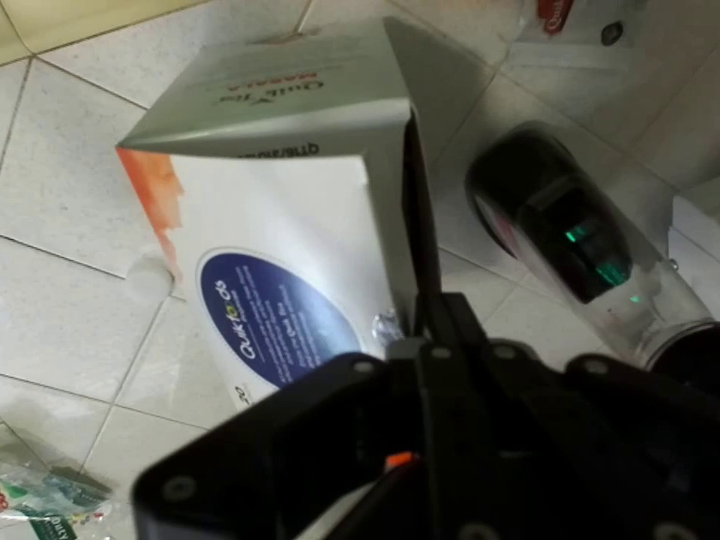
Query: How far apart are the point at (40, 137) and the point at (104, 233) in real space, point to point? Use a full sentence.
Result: The vector from the point at (40, 137) to the point at (104, 233) has a length of 63 mm.
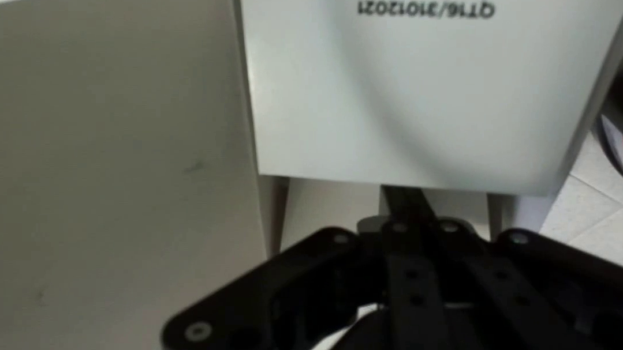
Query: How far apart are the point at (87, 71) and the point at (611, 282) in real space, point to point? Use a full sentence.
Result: The vector from the point at (87, 71) to the point at (611, 282) has a length of 127 mm.
